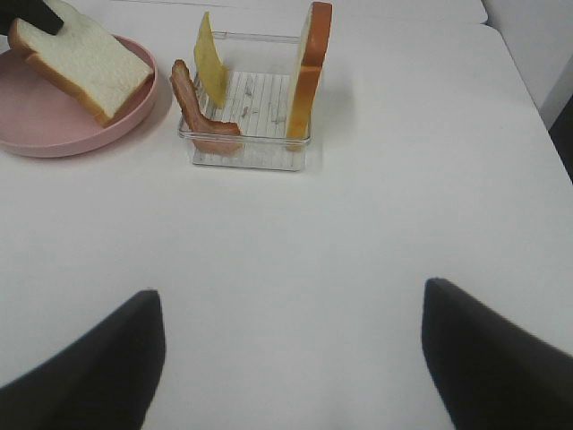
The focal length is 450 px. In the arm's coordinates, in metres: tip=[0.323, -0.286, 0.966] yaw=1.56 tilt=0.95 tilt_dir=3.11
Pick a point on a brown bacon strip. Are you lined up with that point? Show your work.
Brown bacon strip: pixel (183, 89)
Going straight down, the gripper lands at: (268, 429)
Error right in the image ≈ -0.087 m
Error up in the image ≈ 0.294 m
Image right, in the arm's axes = (cos(yaw), sin(yaw)) = (cos(1.56), sin(1.56)) = (0.011, 1.000)
Image up, in the arm's axes = (-sin(yaw), cos(yaw)) = (-1.000, 0.011)
Move = error right × image right + error up × image up = -0.087 × (0.011, 1.000) + 0.294 × (-1.000, 0.011) = (-0.295, -0.084) m
Goal = tip + move = (0.323, -0.286) + (-0.295, -0.084) = (0.028, -0.370) m
Length of the move = √((-0.295)² + (-0.084)²) = 0.307 m
Lined up (within 0.02 m)? 0.307 ≥ 0.02, so no
